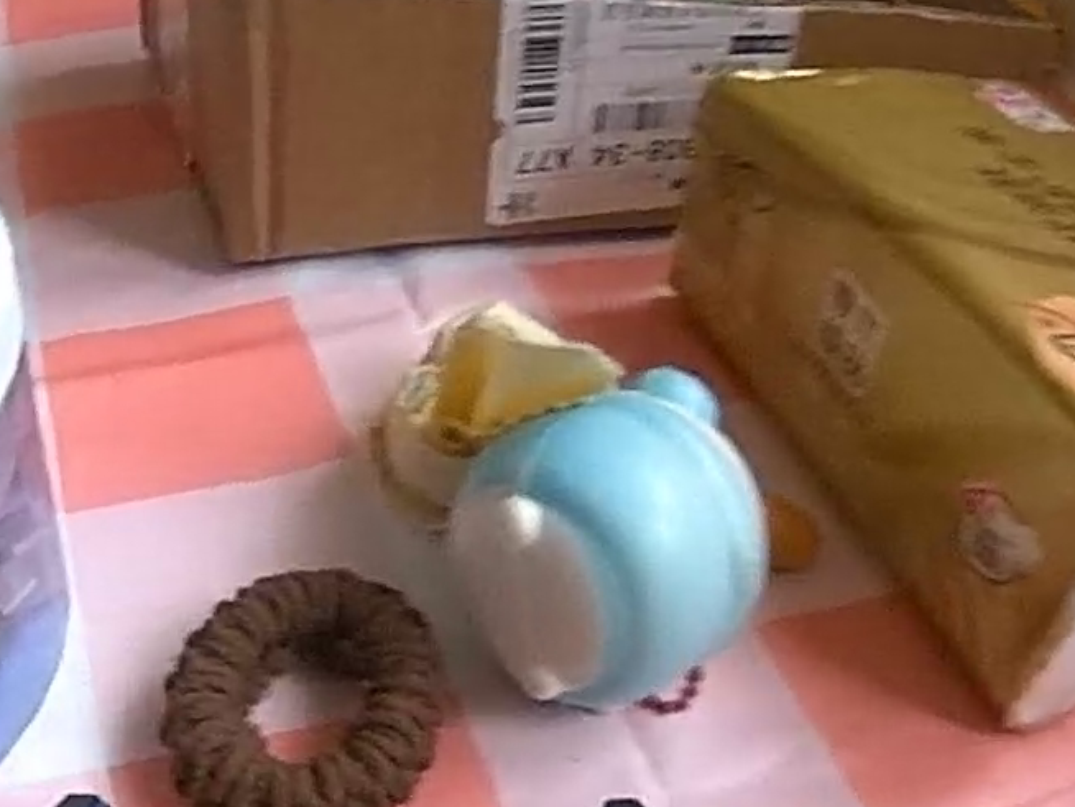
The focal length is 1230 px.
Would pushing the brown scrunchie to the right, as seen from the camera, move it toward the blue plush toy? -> yes
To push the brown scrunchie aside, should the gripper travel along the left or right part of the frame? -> left
